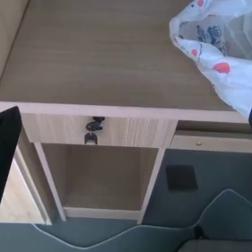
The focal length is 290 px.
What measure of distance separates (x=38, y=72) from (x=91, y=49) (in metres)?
0.113

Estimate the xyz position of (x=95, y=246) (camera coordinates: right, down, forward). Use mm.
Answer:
(-109, 428, 1027)

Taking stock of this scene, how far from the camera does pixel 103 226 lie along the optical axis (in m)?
1.069

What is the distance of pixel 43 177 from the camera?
2.674ft

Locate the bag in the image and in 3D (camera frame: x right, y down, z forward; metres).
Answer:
(250, 37), at (0.252, -0.180, 0.610)

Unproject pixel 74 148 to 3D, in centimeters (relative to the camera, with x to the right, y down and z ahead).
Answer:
(-19.4, 8.7, 109.8)

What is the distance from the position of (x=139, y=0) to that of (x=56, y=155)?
450 millimetres

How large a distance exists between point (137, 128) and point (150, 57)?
0.139 metres

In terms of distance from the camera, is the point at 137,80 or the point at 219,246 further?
the point at 219,246

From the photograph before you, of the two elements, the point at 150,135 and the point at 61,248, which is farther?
the point at 61,248

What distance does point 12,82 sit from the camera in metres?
0.498

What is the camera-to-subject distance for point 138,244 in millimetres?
1038

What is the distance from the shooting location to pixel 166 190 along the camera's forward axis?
114.4cm

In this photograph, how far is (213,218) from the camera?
1092 mm

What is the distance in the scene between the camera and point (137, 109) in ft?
1.601

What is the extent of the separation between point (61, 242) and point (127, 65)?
754 mm

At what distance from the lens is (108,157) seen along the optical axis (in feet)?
3.568

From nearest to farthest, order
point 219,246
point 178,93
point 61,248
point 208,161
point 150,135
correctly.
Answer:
point 178,93, point 150,135, point 219,246, point 61,248, point 208,161
